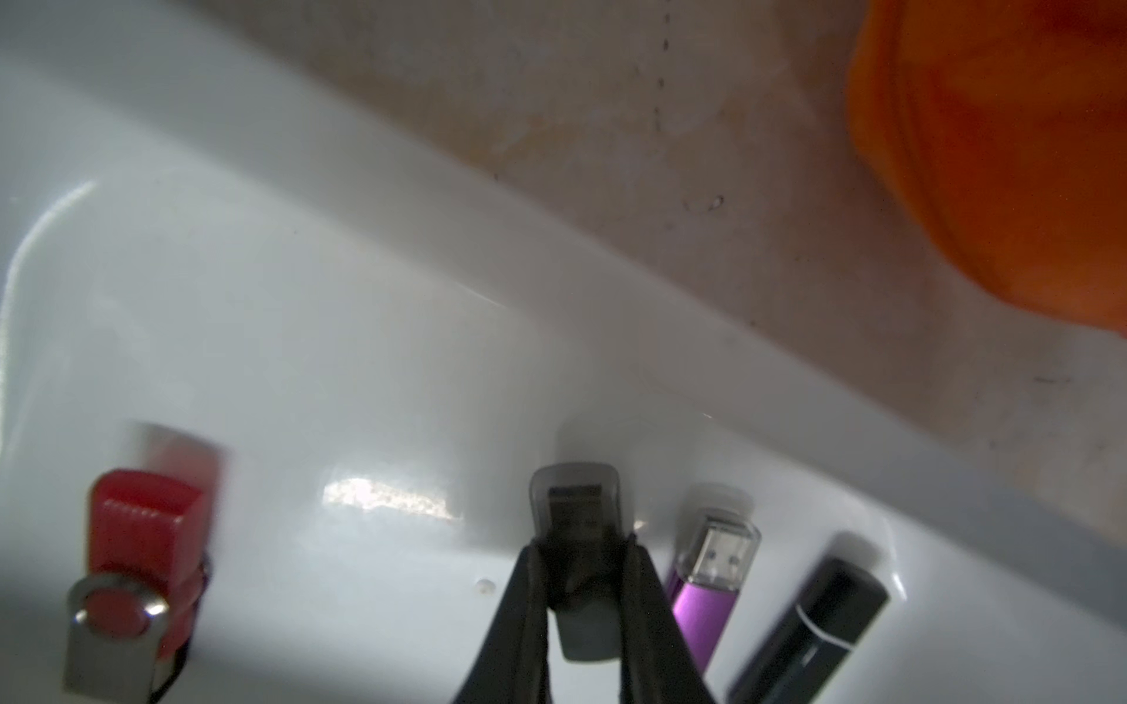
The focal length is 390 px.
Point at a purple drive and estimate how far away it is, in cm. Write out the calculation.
Location: (714, 561)
Edge pixels: (672, 574), (735, 600)
Apparent size = √((735 − 672)² + (600 − 574)²) = 68 px
True size ≈ 1.7 cm
Distance from the camera = focal length × true size / apparent size = 390 × 1.7 / 68 = 9.8 cm
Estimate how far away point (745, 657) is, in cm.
11.6
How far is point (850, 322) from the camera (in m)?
0.095
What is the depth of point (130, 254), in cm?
7.6
